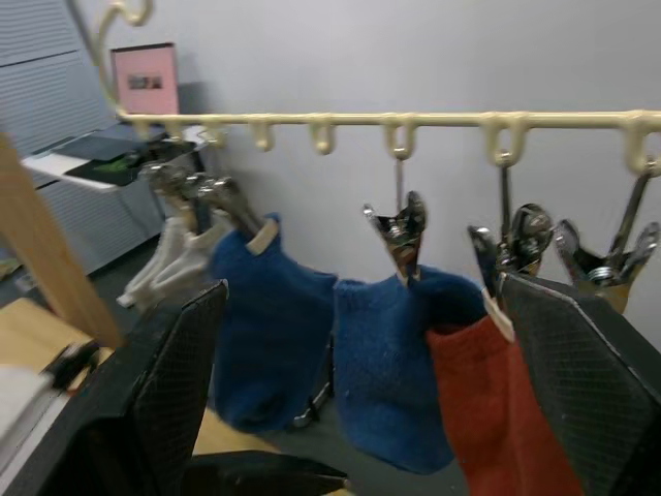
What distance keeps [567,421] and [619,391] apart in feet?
0.050

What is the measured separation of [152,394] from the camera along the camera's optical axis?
65 millimetres

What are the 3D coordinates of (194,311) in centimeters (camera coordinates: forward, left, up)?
(8.5, 2.9, -1.4)

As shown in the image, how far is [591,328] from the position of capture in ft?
0.233

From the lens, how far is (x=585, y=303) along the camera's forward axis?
2.97 inches

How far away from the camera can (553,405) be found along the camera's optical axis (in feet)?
0.265

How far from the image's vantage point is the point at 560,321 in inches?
3.10

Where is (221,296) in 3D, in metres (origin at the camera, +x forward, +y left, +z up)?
(0.103, 0.028, -0.013)

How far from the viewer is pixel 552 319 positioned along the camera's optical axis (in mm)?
81

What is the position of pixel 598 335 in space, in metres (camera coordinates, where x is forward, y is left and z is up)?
(0.070, -0.047, -0.016)

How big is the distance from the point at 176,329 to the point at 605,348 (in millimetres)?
77

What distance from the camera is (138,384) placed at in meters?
0.063

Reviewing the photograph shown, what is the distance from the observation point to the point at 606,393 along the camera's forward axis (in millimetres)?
66

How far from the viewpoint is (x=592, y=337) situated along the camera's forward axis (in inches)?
2.79

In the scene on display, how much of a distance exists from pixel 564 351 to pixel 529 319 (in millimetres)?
14
